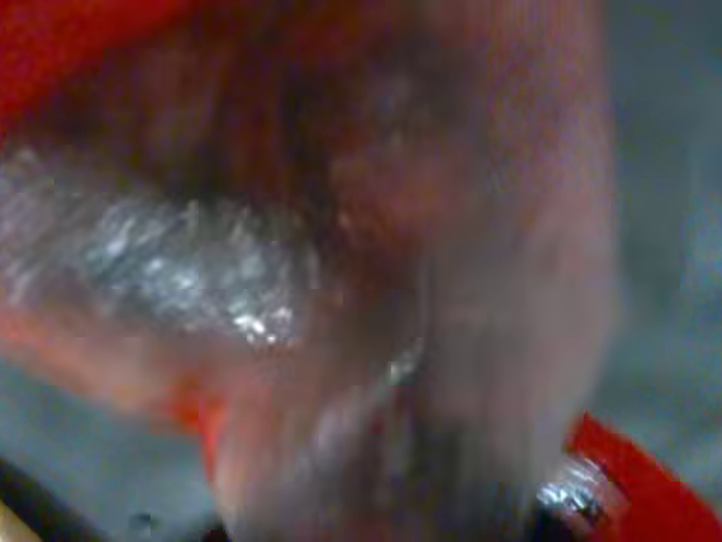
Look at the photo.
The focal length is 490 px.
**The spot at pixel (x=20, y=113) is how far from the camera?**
8.3 cm

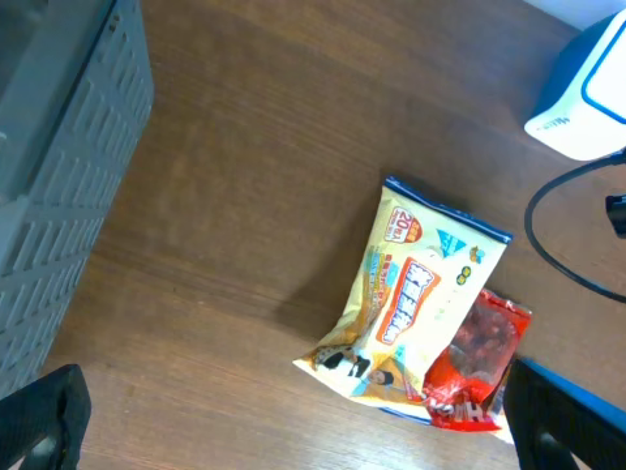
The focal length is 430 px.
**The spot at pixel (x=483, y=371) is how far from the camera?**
44.6 cm

